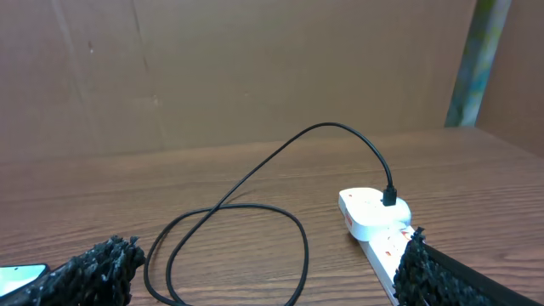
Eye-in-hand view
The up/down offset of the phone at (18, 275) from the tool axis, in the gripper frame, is 18.7 cm down.
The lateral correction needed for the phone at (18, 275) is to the left.
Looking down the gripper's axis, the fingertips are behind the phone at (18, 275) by 15.1 cm.
